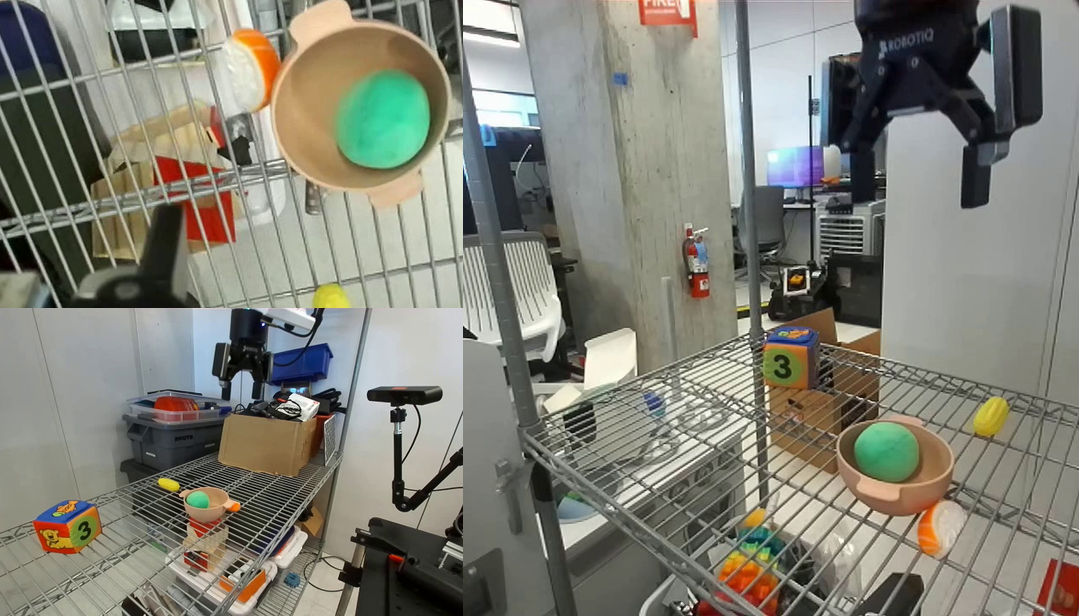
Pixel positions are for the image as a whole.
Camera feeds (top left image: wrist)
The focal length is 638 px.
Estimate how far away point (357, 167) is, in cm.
46.2
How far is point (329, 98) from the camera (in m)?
0.448
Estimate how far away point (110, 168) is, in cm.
81.0
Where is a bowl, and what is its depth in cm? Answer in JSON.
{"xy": [308, 107], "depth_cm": 45.0}
